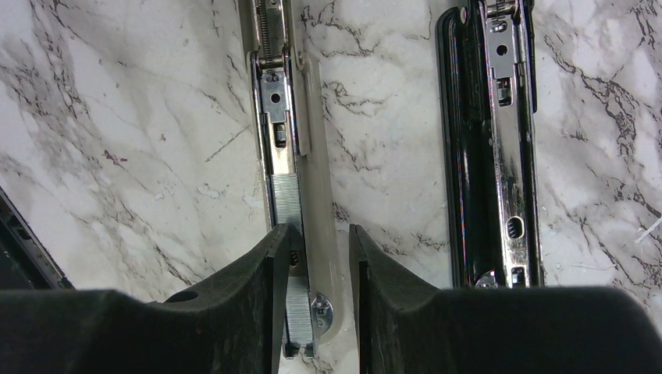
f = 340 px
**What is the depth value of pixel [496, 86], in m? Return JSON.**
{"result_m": 0.131}

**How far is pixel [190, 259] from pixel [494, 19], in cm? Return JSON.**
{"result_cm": 19.0}

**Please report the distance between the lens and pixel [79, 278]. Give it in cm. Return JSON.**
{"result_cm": 20.7}

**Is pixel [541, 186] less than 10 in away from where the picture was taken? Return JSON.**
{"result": true}

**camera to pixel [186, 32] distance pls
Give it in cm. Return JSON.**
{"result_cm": 16.9}

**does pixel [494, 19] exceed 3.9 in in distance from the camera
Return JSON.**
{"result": true}

